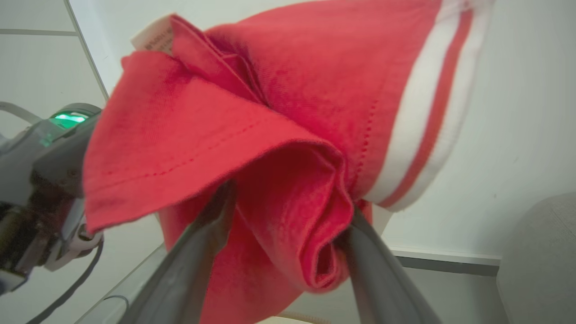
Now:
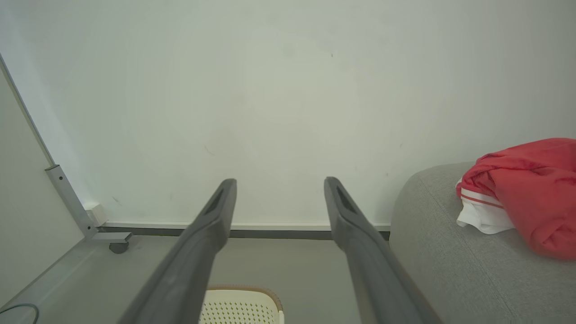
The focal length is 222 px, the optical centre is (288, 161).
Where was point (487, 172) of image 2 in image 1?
out of view
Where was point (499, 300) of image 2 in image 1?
out of view
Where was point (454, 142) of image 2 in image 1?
out of view
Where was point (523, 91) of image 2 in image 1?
out of view
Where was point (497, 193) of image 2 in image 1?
out of view
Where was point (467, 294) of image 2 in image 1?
out of view
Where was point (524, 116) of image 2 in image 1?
out of view
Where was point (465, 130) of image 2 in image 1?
out of view
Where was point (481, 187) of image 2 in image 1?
out of view
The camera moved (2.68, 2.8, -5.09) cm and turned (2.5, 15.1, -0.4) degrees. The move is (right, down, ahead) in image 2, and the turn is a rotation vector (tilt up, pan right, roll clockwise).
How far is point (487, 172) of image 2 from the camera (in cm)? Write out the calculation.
Same point in image 1: out of view, so can't triangulate
Depth by eye ≈ 30.9 cm
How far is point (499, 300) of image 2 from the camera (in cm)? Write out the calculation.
Same point in image 1: out of view, so can't triangulate
Depth by eye ≈ 23.8 cm
